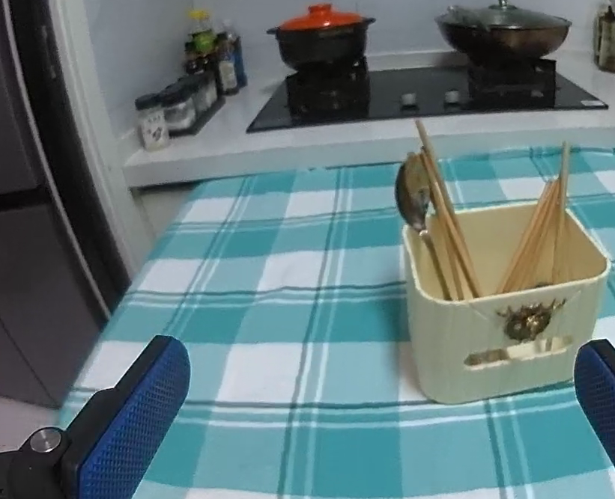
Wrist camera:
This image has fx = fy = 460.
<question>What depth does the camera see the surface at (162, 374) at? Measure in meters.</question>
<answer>~0.105 m.</answer>
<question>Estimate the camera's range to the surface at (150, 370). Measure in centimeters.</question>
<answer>~10.0 cm.</answer>
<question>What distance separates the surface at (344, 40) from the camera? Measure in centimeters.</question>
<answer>~93.2 cm.</answer>
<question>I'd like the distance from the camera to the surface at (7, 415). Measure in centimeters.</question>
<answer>~137.6 cm.</answer>
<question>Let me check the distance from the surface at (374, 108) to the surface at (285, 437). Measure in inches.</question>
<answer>~28.3 in.</answer>
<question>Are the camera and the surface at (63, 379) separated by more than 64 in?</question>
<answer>No.</answer>
